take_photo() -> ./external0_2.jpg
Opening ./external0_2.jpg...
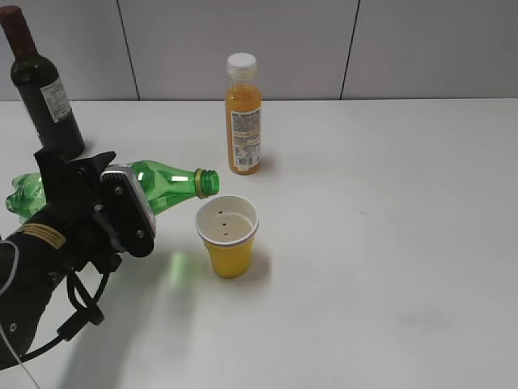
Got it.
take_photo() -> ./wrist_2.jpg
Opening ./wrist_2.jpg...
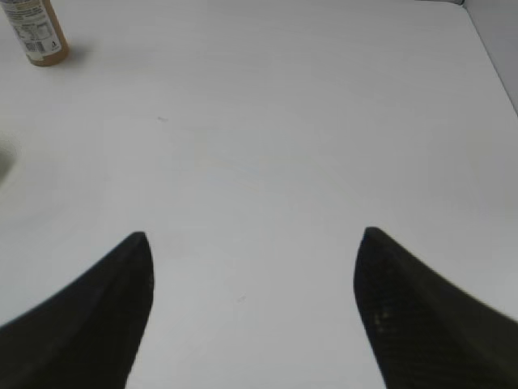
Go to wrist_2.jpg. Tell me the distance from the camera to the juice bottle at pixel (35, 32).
46.1cm.

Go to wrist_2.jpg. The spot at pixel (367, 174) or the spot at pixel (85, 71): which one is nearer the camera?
The spot at pixel (367, 174).

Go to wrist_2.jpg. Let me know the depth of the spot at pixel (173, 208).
37.3cm.

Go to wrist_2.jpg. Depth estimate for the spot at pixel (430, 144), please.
42.8cm.

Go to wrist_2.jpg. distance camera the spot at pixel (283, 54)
52.0cm.

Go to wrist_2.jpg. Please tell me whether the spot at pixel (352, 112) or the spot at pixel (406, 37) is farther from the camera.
The spot at pixel (406, 37).

